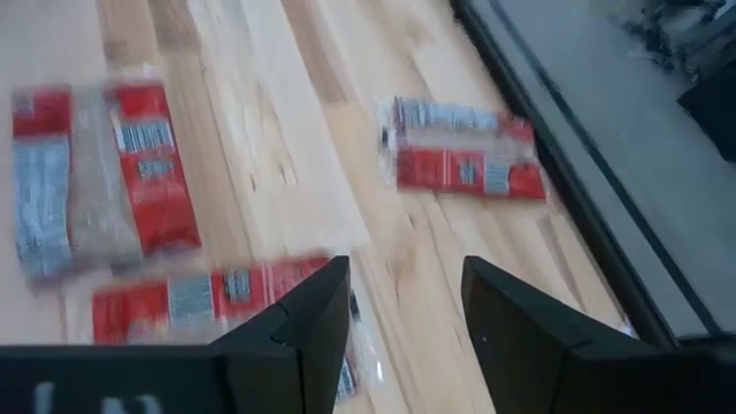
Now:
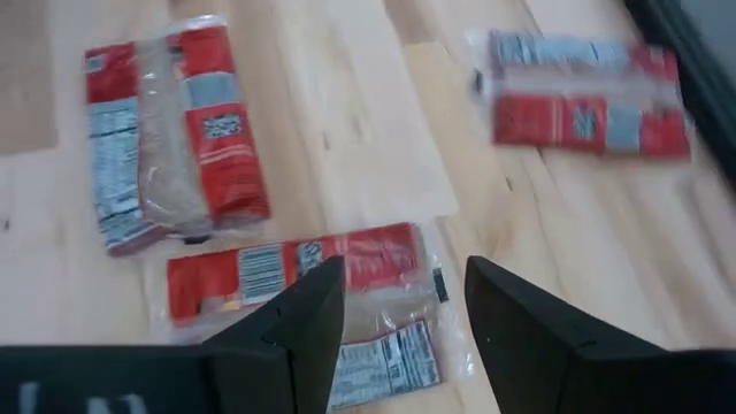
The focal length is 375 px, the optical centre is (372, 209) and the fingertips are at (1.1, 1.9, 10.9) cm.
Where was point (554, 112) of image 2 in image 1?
[445, 163]
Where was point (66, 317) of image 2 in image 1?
out of view
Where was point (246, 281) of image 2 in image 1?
[175, 305]
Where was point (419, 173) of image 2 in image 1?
[336, 211]
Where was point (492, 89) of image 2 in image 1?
[396, 143]
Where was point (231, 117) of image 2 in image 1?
[165, 161]
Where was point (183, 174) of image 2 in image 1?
[115, 208]
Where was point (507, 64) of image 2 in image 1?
[407, 124]
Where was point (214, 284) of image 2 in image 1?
[142, 309]
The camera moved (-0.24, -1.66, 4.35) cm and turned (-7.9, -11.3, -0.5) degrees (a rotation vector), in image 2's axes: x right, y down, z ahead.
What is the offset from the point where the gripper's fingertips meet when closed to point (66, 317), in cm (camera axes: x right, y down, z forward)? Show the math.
Same point in image 1: out of view, so can't triangulate
Estimated depth ≈ 22.6 cm
Right of the camera ≈ -18.8 cm
Down from the camera ≈ 6.6 cm
From the fingertips = (right, down, depth) - fingertips = (-18.8, 6.6, 22.6) - (1.1, 1.9, 10.9) = (-19.9, 4.7, 11.7) cm
If I closed now, would that point be between the fingertips? no
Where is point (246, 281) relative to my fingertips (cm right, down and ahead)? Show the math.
Same point in image 1: (175, 305)
Lens distortion: small
Corrected for the turn = (175, 305) rotated by (7.9, 11.3, 0.5) degrees = (264, 245)
Parallax in y = 245 - 281 = -36 px
Pixels from centre = 245 - 209 = 36 px
Depth = (focal length · move down - pixels from centre · move ahead) / parallax = (375 · (-1.66) - 36 · 4.35) / (-36) = (-622.5 - 156.6) / (-36) = -779.1 / (-36) = 21.6 cm
Right of the camera = (x - centre x) · depth / focal length = (246 - 372) · 21.6 / 375 = -7.3 cm
Down from the camera = (y - centre y) · depth / focal length = (281 - 209) · 21.6 / 375 = 4.1 cm
From the fingertips = (right, down, depth) - fingertips = (-7.3, 4.1, 21.6) - (1.1, 1.9, 10.9) = (-8.4, 2.2, 10.7) cm
If I closed now, would that point be between the fingertips? no
